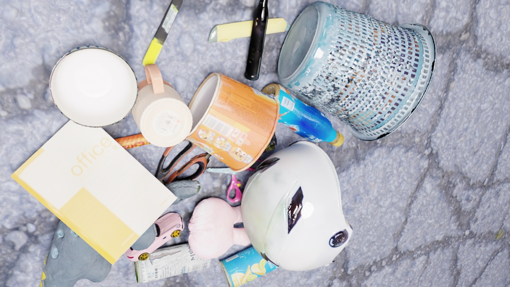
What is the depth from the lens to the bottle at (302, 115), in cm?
73.3
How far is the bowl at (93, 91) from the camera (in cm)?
54.1
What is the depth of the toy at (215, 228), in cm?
74.9
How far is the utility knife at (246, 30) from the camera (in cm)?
63.5
